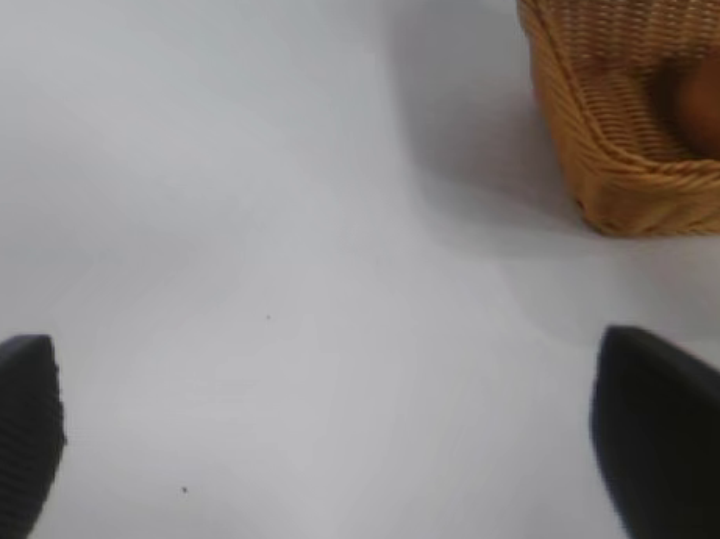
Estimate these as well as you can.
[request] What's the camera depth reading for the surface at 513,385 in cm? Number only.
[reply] 41.0
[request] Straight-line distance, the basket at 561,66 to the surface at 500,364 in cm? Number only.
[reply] 16.2
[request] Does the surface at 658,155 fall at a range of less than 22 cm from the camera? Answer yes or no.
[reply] No.
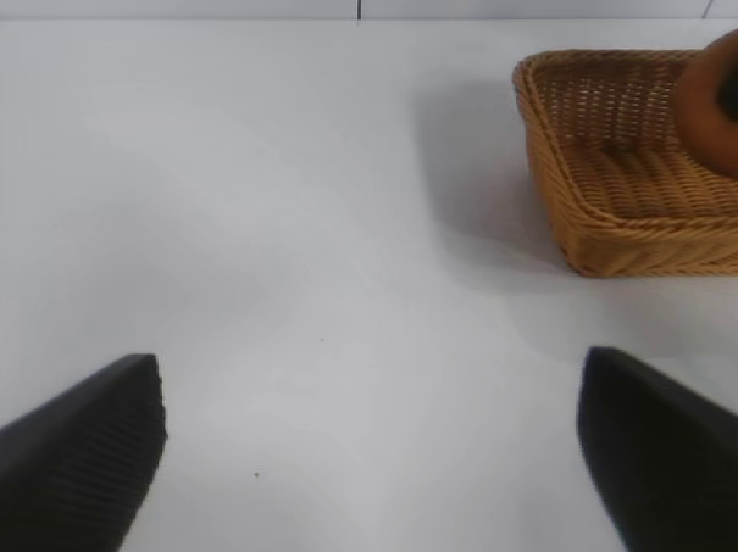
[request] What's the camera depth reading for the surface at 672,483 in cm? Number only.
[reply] 9.3
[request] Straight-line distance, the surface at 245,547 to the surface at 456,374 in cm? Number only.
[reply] 16.2
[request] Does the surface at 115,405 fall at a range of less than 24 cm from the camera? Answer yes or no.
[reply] Yes.
